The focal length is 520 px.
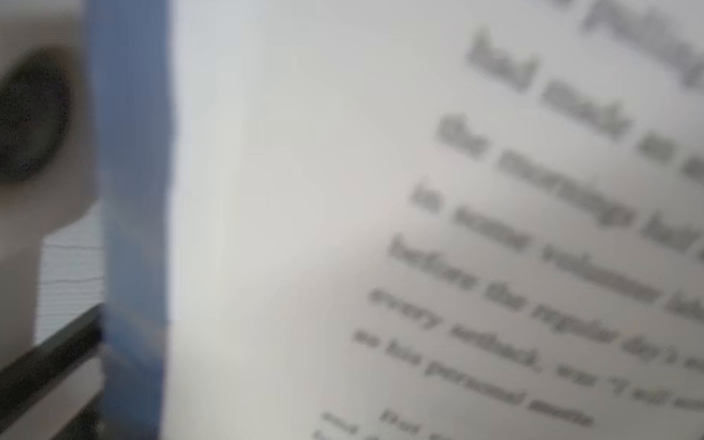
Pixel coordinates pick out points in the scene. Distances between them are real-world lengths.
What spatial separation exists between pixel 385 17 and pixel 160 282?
0.045 metres

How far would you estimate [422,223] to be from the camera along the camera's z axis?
5.7 cm

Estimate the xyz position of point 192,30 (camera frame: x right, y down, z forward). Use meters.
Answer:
(-0.015, -0.016, 0.058)

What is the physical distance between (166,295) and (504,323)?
0.046 meters

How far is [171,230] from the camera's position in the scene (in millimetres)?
70

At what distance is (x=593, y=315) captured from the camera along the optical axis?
58mm

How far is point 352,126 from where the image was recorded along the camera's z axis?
0.183 feet

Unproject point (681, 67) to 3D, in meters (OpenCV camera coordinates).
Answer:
(0.030, -0.013, 0.047)

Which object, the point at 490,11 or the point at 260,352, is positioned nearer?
the point at 490,11

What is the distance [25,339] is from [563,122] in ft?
0.383

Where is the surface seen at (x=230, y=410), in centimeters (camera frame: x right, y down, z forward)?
(-1.9, 2.8, 8.1)

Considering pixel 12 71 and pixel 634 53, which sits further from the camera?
pixel 12 71

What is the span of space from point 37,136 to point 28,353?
0.217ft

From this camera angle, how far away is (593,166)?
50mm

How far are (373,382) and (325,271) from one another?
0.018 meters

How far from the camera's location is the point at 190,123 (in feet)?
0.201

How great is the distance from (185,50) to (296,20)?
12mm

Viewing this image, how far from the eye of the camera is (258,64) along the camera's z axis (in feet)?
0.185

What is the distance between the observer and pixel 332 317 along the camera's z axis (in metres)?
0.066

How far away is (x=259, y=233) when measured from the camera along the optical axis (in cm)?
6.3
